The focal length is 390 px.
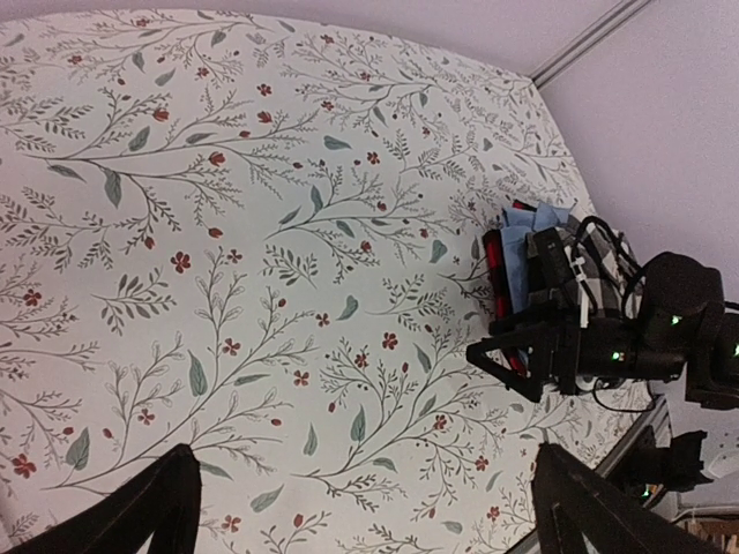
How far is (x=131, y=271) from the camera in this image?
0.270 metres

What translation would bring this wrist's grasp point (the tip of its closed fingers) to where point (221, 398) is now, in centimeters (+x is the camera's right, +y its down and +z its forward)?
(-11.1, 4.5, 18.2)

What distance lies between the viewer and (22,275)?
0.732 feet

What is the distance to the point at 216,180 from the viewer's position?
32.8 centimetres

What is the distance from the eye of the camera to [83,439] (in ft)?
0.704

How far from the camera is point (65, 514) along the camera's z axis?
187mm

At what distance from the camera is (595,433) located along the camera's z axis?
0.475 meters

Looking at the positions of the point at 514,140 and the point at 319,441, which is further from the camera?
the point at 514,140

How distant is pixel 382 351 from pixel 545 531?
277 mm

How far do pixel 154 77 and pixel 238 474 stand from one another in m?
0.374

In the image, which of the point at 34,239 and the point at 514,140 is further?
the point at 514,140

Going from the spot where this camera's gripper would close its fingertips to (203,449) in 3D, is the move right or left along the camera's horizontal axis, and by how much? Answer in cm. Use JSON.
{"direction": "left", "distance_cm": 12.1}

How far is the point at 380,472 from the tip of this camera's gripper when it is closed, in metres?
0.254

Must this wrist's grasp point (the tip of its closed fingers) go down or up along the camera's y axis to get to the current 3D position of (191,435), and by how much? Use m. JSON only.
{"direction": "down", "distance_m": 0.070}

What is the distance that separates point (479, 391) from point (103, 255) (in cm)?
38.0

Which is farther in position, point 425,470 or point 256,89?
point 256,89

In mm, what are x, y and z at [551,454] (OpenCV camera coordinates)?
(47, 46, 85)

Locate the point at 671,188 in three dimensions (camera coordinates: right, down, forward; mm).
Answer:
(567, -154, 568)

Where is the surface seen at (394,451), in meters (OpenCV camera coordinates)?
(0.025, 0.162, 0.328)

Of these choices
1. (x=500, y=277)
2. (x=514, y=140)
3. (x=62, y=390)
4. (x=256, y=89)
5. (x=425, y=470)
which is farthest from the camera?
(x=514, y=140)

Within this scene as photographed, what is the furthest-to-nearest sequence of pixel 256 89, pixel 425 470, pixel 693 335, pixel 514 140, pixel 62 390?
pixel 514 140 → pixel 256 89 → pixel 425 470 → pixel 693 335 → pixel 62 390

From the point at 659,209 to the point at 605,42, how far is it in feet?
1.181

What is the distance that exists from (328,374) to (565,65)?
79.8cm

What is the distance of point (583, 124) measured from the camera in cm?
70.2

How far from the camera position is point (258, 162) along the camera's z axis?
354 mm

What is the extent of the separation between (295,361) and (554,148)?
620 mm

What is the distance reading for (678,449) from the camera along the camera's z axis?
1.372 ft
